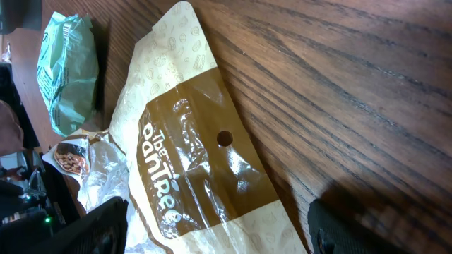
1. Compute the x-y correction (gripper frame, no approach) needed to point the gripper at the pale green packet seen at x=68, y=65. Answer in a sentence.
The alignment correction needed for the pale green packet seen at x=68, y=65 in gripper coordinates is 5.2 inches left and 1.5 inches up.
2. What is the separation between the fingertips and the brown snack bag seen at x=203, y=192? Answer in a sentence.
Distance from the claw tips to the brown snack bag seen at x=203, y=192 is estimated at 0.7 inches.
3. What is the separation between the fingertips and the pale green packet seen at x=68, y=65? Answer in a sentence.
Distance from the claw tips to the pale green packet seen at x=68, y=65 is estimated at 7.3 inches.
